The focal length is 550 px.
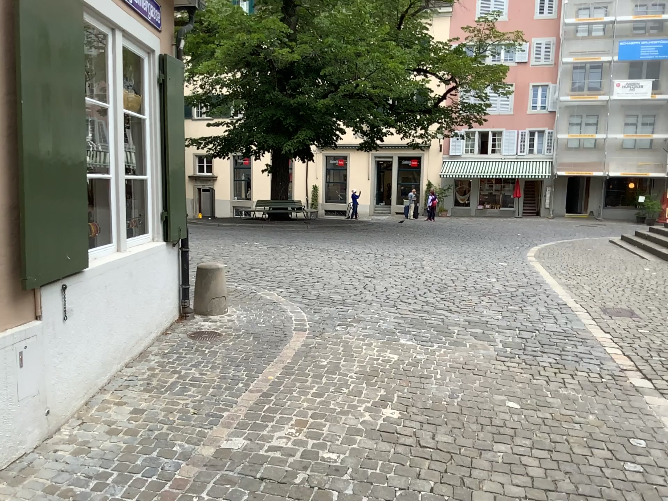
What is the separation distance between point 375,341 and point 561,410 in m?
1.70

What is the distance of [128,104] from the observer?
3975 millimetres

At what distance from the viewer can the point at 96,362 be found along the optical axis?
3.36 metres

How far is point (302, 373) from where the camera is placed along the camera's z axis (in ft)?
13.4

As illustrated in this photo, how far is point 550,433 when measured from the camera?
3.32 metres

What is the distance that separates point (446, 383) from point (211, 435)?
182 cm

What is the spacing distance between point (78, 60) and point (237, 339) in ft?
8.52

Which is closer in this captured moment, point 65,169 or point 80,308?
point 65,169

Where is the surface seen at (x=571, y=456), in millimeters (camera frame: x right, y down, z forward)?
(1328, 1126, 3033)

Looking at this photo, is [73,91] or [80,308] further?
[80,308]

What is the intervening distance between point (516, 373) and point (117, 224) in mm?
3232

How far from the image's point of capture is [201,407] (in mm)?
3365

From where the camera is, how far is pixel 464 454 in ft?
9.78

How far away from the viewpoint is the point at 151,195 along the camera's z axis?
448 cm

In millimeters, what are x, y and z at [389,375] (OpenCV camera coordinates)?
(451, 936, 4156)

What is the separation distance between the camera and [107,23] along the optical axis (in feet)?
11.4

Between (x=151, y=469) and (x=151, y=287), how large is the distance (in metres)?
1.96

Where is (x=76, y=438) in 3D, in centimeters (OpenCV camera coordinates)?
(-130, 97, 286)

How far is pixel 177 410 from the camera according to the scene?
3.30 meters

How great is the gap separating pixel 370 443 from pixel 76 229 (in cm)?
200
